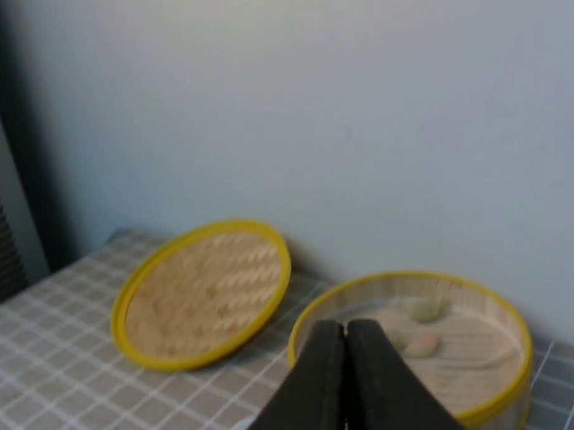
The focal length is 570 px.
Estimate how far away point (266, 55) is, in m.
0.753
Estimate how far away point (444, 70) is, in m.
0.622
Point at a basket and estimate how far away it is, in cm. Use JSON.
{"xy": [415, 276], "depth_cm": 73.2}
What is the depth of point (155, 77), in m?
0.898
